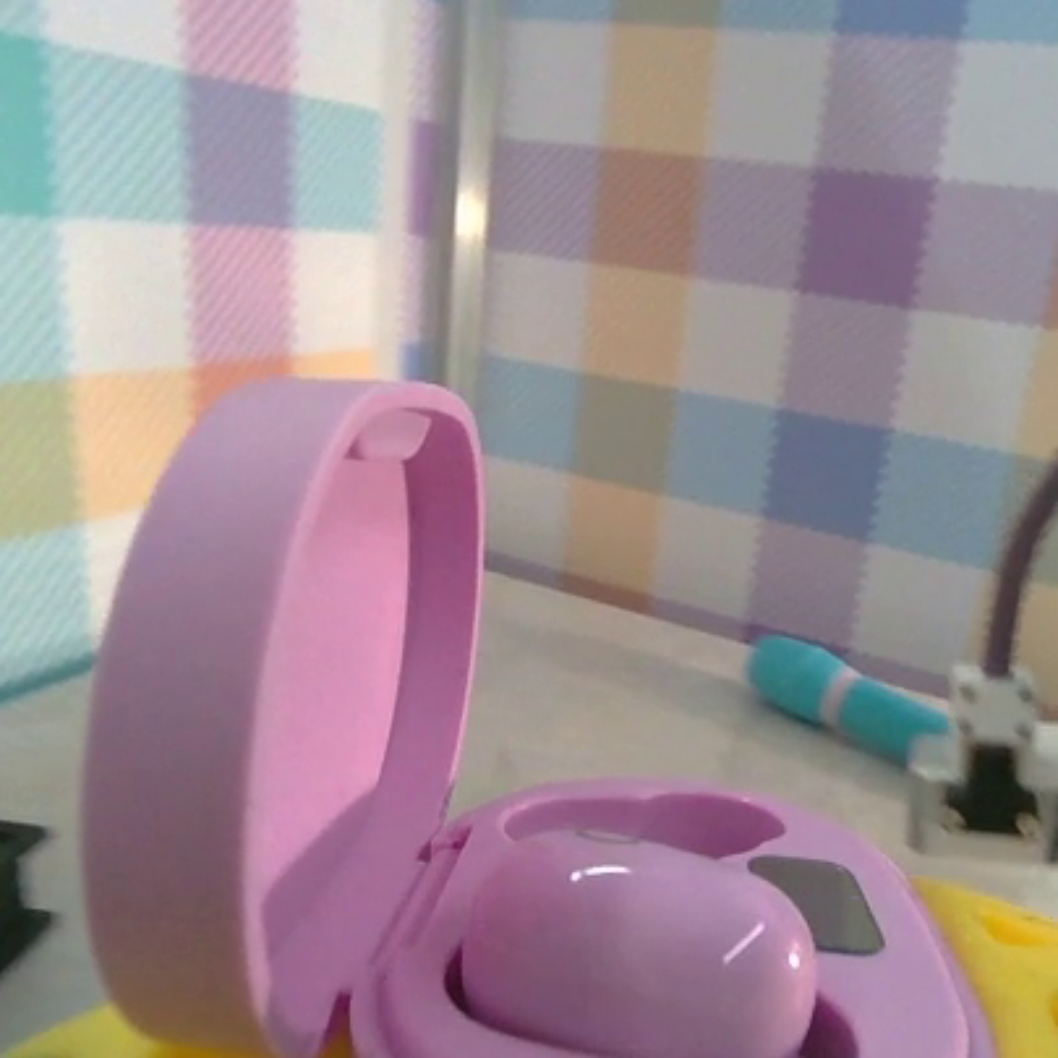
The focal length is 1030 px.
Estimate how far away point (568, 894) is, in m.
0.064
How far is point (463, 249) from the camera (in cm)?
84.9
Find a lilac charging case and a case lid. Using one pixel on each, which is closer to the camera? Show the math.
Lilac charging case: at (286, 873), depth ≈ 7.3 cm
Case lid: at (220, 941), depth ≈ 5.1 cm
Comparison: 5.1 < 7.3
Closer: case lid
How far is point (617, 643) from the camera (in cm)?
73.4
